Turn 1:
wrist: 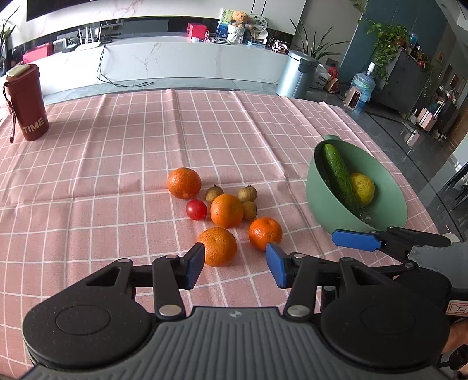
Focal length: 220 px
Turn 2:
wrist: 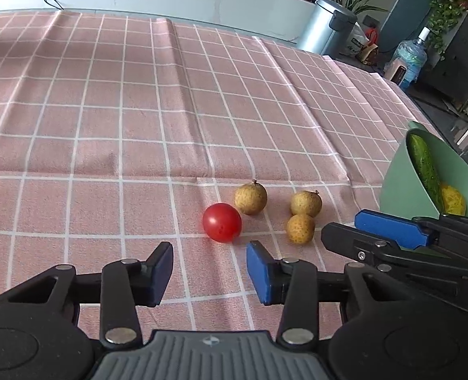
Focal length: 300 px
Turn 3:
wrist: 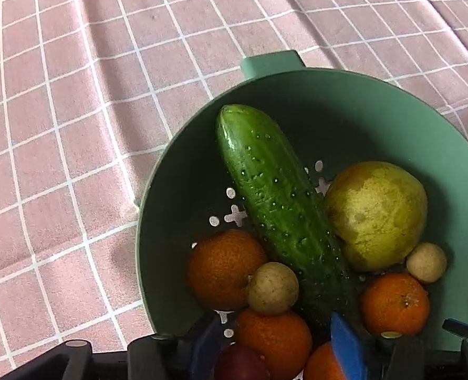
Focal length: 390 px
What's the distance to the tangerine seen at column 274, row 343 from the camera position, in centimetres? 18.1
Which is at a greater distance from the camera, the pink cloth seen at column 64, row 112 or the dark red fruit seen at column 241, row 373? pink cloth
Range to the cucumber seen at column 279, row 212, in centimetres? 18.8
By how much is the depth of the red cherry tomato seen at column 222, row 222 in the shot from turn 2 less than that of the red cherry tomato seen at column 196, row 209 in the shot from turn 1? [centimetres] 7.0
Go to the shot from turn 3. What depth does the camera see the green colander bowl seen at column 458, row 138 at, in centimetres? 19.9
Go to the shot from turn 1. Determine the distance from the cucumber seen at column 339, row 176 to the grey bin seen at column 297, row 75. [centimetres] 144.9
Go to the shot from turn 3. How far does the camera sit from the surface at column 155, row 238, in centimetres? 17.2
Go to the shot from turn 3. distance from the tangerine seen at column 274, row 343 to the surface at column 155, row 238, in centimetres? 7.7
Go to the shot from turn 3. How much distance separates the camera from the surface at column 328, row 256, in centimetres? 19.5
